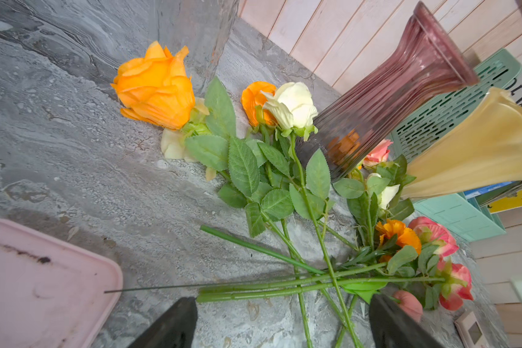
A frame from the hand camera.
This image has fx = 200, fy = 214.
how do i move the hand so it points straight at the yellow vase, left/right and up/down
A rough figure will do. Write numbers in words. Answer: Right: two hundred eighty-five millimetres / up: three millimetres.
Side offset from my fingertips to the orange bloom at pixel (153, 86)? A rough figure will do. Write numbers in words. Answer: Left: ninety-eight millimetres.
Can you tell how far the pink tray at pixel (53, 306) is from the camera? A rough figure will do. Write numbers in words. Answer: One hundred seventeen millimetres.
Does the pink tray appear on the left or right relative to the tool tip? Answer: Left.
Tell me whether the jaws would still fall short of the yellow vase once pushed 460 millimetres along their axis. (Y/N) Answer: N.
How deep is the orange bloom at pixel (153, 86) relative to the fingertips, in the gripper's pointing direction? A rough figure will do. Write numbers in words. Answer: One hundred seven millimetres.
